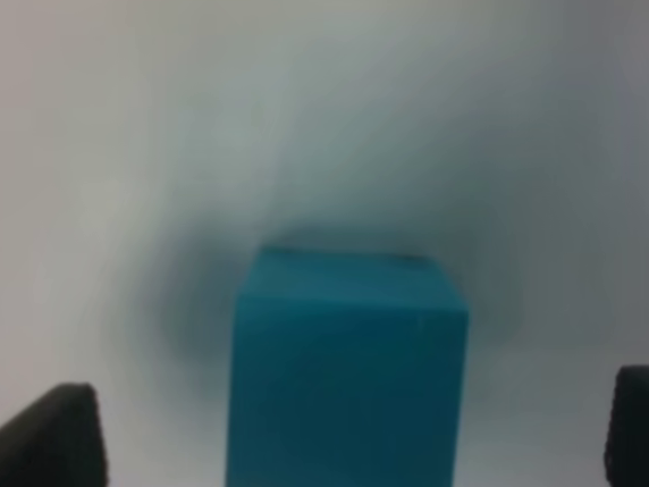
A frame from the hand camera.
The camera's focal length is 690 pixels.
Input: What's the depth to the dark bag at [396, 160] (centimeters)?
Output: can't see any dark bag
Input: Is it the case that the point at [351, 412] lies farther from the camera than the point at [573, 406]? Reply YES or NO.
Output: NO
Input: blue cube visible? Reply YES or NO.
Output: YES
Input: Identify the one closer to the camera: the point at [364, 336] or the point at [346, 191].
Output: the point at [364, 336]
